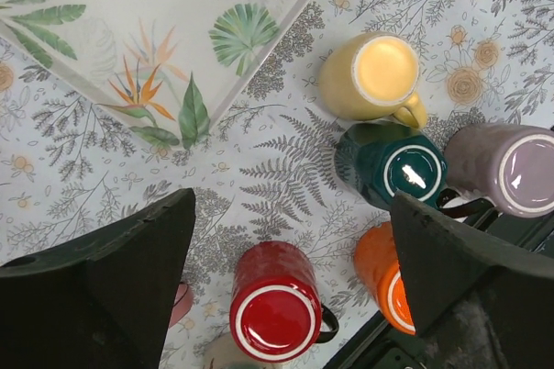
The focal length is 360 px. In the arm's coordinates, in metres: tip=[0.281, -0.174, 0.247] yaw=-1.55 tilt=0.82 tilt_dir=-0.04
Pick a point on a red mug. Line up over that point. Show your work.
Red mug: pixel (278, 313)
Where the gripper would land: (277, 158)
Offset right in the picture ≈ 0.000 m
Offset up in the picture ≈ -0.129 m
Picture right, in the arm's axes = (cos(yaw), sin(yaw)) = (cos(-1.55), sin(-1.55)) = (0.021, -1.000)
Picture up, in the arm's axes = (-sin(yaw), cos(yaw)) = (1.000, 0.021)
Move = offset right × picture right + offset up × picture up = 0.000 × (0.021, -1.000) + (-0.129) × (1.000, 0.021) = (-0.129, -0.003) m
Goal = tip + move = (0.281, -0.174) + (-0.129, -0.003) = (0.152, -0.177) m
Length of the move = √((-0.129)² + (-0.003)²) = 0.129 m
Lined up before the move (within 0.02 m)? 0.129 ≥ 0.02, so no
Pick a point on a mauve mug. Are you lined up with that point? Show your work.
Mauve mug: pixel (515, 166)
Where the gripper would land: (277, 158)
Offset right in the picture ≈ 0.207 m
Offset up in the picture ≈ 0.001 m
Picture right, in the arm's axes = (cos(yaw), sin(yaw)) = (cos(-1.55), sin(-1.55)) = (0.021, -1.000)
Picture up, in the arm's axes = (-sin(yaw), cos(yaw)) = (1.000, 0.021)
Move = offset right × picture right + offset up × picture up = 0.207 × (0.021, -1.000) + 0.001 × (1.000, 0.021) = (0.005, -0.207) m
Goal = tip + move = (0.281, -0.174) + (0.005, -0.207) = (0.286, -0.381) m
Length of the move = √(0.005² + (-0.207)²) = 0.207 m
Lined up (within 0.02 m)? 0.207 ≥ 0.02, so no
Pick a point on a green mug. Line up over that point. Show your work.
Green mug: pixel (382, 158)
Where the gripper would land: (277, 158)
Offset right in the picture ≈ 0.079 m
Offset up in the picture ≈ 0.008 m
Picture right, in the arm's axes = (cos(yaw), sin(yaw)) = (cos(-1.55), sin(-1.55)) = (0.021, -1.000)
Picture up, in the arm's axes = (-sin(yaw), cos(yaw)) = (1.000, 0.021)
Move = offset right × picture right + offset up × picture up = 0.079 × (0.021, -1.000) + 0.008 × (1.000, 0.021) = (0.010, -0.079) m
Goal = tip + move = (0.281, -0.174) + (0.010, -0.079) = (0.291, -0.253) m
Length of the move = √(0.010² + (-0.079)²) = 0.080 m
Lined up before the move (within 0.02 m)? 0.080 ≥ 0.02, so no
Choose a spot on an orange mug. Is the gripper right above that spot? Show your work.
Orange mug: pixel (376, 261)
Where the gripper would land: (277, 158)
Offset right in the picture ≈ 0.095 m
Offset up in the picture ≈ -0.095 m
Picture right, in the arm's axes = (cos(yaw), sin(yaw)) = (cos(-1.55), sin(-1.55)) = (0.021, -1.000)
Picture up, in the arm's axes = (-sin(yaw), cos(yaw)) = (1.000, 0.021)
Move = offset right × picture right + offset up × picture up = 0.095 × (0.021, -1.000) + (-0.095) × (1.000, 0.021) = (-0.093, -0.097) m
Goal = tip + move = (0.281, -0.174) + (-0.093, -0.097) = (0.188, -0.271) m
Length of the move = √((-0.093)² + (-0.097)²) = 0.134 m
Lined up (within 0.02 m)? 0.134 ≥ 0.02, so no
